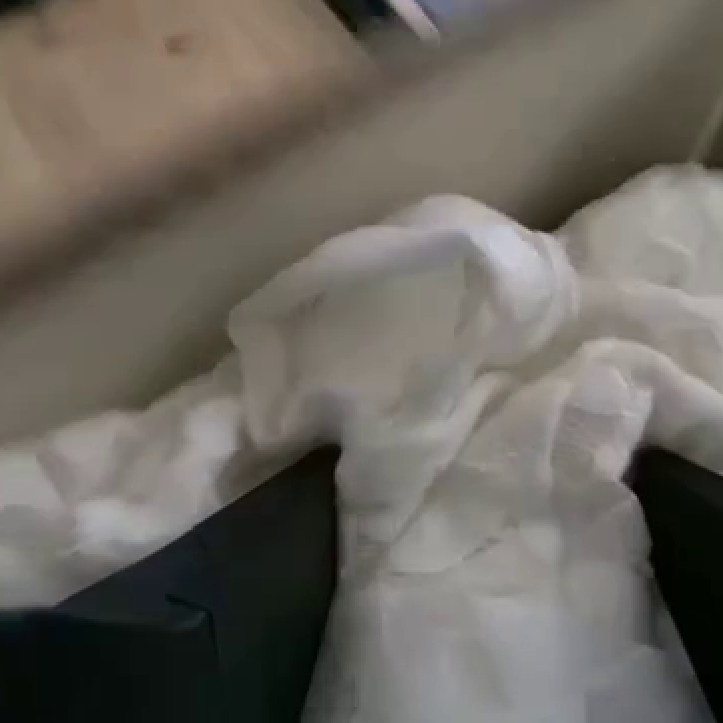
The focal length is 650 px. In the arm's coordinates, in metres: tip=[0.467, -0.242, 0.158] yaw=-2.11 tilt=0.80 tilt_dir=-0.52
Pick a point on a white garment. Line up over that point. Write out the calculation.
White garment: at (462, 302)
Spot straight below the gripper: (486, 474)
Gap right in the image ≈ -0.005 m
Gap up in the image ≈ 0.019 m
Image right, in the arm's axes = (cos(yaw), sin(yaw)) = (cos(-2.11), sin(-2.11)) = (-0.513, -0.858)
Image up, in the arm's axes = (-sin(yaw), cos(yaw)) = (0.858, -0.513)
Move = gap right × image right + gap up × image up = -0.005 × (-0.513, -0.858) + 0.019 × (0.858, -0.513) = (0.019, -0.005) m
New position = tip + move = (0.467, -0.242) + (0.019, -0.005) = (0.486, -0.247) m
Length of the move = √(0.019² + (-0.005)²) = 0.01965 m
Already lined up (within 0.02 m)? 0.01965 < 0.02, so yes
